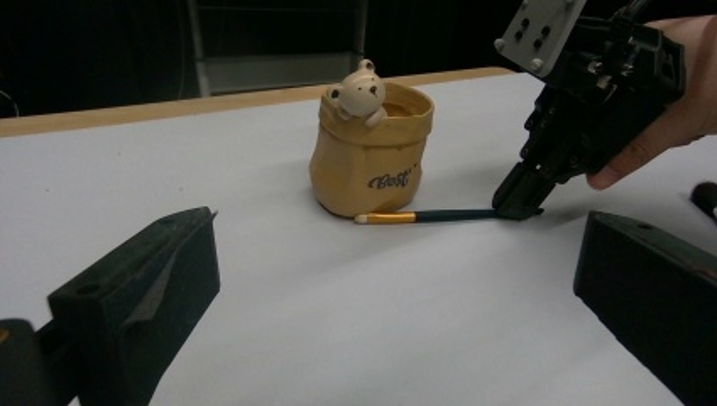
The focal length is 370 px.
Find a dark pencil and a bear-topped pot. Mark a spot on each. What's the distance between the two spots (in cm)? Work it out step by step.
Dark pencil: at (448, 217), depth ≈ 27.2 cm
Bear-topped pot: at (372, 156), depth ≈ 23.5 cm
Difference in the image plane ≈ 7.0 cm
Depth difference = 27.2 - 23.5 = 3.7 cm
Distance = √(difference in the image plane² + depth difference²) = √(7.0² + 3.7²) = 7.9 cm
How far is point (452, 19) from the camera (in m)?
1.477
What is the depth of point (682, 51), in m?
0.203
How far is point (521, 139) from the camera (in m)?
0.401
